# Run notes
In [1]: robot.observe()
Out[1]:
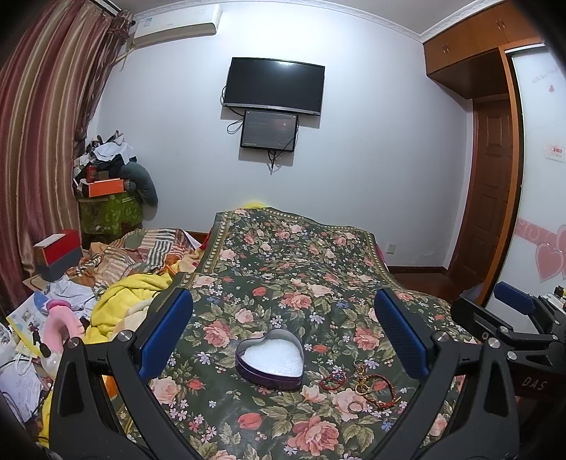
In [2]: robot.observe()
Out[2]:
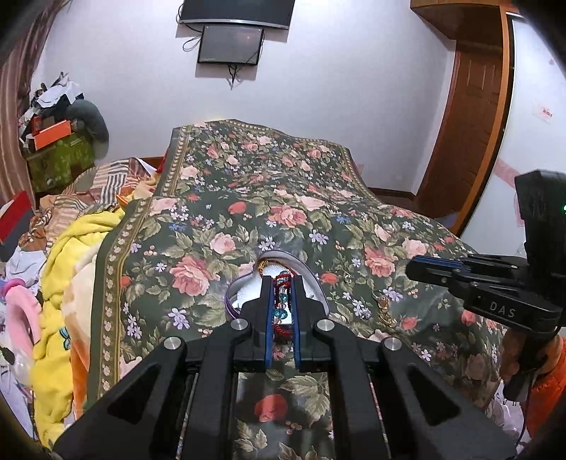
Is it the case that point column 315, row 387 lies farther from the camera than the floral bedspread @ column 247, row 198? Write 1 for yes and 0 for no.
0
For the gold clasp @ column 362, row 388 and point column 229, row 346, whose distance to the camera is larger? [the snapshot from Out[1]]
Point column 229, row 346
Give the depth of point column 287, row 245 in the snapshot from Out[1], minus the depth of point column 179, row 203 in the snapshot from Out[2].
0.53 metres
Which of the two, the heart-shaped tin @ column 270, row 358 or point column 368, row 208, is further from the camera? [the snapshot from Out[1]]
Point column 368, row 208
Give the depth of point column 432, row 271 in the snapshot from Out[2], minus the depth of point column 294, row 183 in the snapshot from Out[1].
-1.51 metres
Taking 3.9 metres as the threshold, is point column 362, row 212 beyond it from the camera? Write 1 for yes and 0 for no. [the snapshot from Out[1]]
0
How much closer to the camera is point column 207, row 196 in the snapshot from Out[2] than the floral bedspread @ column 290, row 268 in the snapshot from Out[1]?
0.25 metres
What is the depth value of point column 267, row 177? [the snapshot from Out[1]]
Approx. 1.63 metres
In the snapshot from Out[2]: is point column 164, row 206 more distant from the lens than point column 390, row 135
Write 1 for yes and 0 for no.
0
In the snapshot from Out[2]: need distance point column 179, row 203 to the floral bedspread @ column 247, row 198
Approx. 0.11 metres
